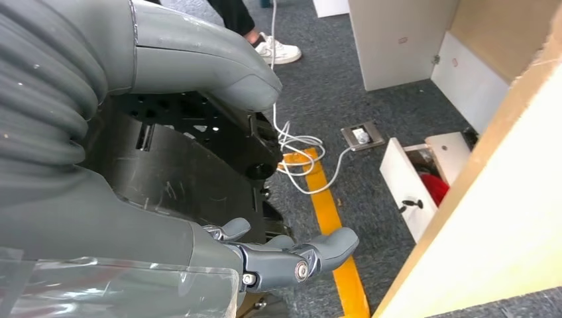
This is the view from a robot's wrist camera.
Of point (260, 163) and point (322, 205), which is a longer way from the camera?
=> point (322, 205)
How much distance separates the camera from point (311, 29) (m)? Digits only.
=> 1.65
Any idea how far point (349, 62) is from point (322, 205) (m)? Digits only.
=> 0.81
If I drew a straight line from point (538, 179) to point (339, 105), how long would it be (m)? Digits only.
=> 1.04
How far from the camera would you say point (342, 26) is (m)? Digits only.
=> 1.64
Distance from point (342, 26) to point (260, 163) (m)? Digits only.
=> 1.45
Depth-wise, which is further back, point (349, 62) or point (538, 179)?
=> point (349, 62)
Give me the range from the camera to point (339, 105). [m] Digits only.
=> 1.23
